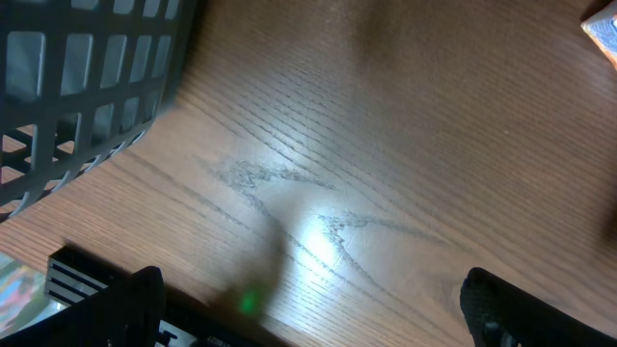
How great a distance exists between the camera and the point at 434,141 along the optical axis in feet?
0.770

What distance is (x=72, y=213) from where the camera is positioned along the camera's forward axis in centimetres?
31.9

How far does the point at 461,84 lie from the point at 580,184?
117 mm

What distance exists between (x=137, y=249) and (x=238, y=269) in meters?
0.110

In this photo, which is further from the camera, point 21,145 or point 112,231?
point 112,231

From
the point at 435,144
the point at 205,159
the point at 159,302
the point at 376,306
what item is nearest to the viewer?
the point at 159,302

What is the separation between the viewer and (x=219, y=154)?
26.8cm

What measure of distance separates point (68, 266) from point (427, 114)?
377 mm

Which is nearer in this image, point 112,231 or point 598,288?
point 598,288

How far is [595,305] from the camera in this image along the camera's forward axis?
0.849ft

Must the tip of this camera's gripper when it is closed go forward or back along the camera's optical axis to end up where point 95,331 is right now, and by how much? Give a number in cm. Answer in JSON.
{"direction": "back", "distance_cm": 2.6}

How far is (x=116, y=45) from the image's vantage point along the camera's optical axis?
145mm

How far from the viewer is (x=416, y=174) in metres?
0.246

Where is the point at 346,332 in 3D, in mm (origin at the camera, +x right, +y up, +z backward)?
(36, -159, -314)

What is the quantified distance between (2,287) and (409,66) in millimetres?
516

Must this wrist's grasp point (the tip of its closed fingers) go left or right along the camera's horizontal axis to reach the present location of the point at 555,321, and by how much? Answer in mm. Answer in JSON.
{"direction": "right", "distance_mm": 50}

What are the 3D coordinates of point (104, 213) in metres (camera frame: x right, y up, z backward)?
(-0.207, -0.039, -0.312)

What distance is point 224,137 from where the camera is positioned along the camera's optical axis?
262 millimetres

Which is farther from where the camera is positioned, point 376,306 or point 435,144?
point 376,306

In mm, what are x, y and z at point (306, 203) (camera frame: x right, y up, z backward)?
(-4, -26, -271)

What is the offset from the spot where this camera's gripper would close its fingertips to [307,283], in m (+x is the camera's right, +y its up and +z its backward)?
(-0.003, -0.072, -0.206)

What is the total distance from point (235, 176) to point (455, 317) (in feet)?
0.780

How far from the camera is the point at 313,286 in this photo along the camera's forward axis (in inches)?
11.83

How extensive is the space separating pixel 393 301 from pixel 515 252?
0.112 meters

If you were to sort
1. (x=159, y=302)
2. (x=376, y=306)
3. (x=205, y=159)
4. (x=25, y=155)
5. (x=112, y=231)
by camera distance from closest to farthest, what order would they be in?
(x=159, y=302)
(x=25, y=155)
(x=205, y=159)
(x=376, y=306)
(x=112, y=231)

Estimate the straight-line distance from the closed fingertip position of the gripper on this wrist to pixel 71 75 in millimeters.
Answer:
126

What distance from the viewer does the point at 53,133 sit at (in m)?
0.130
